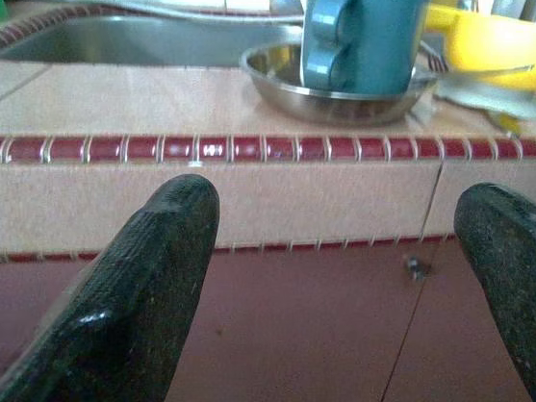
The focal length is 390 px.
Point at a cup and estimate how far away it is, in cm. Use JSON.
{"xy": [364, 17], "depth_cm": 22.8}
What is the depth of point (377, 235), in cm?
28.2
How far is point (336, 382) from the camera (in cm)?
50.0
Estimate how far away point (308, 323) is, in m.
0.418
